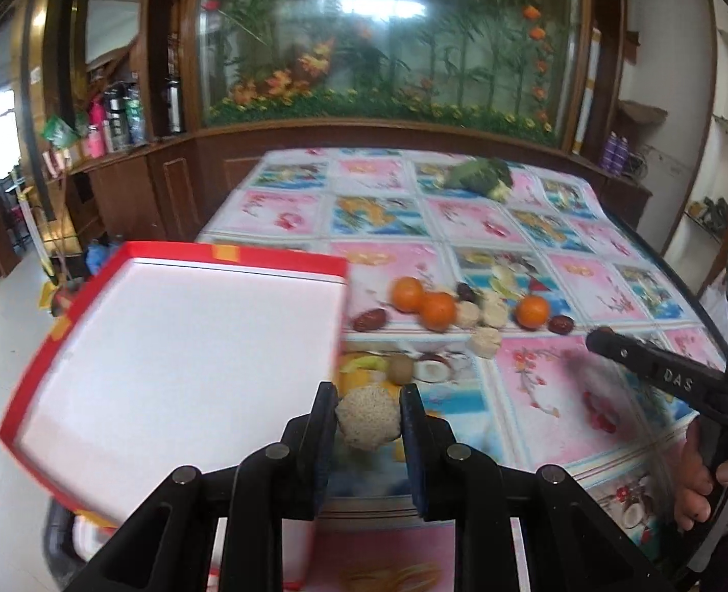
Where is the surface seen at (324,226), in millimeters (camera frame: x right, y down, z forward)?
(-51, -92, 403)

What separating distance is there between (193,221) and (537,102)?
1.814 metres

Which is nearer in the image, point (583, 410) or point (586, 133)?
point (583, 410)

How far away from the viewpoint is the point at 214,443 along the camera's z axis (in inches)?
6.70

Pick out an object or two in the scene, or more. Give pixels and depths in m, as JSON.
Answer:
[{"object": "red-rimmed white tray", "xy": [178, 368], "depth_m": 0.208}, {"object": "patterned tablecloth", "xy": [551, 399], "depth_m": 0.213}]

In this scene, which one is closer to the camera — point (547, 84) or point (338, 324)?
point (338, 324)

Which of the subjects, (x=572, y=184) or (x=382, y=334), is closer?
(x=382, y=334)

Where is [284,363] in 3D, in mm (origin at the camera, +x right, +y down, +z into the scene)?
(-60, 50, 227)

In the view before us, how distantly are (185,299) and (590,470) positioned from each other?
37.5 cm

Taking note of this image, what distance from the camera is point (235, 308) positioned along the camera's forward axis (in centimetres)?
26.5

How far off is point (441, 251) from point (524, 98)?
4.584ft

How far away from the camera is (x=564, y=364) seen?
0.791ft

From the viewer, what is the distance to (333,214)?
430 mm

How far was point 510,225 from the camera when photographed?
44.7cm

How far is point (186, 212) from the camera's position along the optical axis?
134.1 centimetres

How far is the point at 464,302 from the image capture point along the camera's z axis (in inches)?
11.00

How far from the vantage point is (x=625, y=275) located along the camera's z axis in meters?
0.372

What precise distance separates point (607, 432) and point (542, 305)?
0.132 m
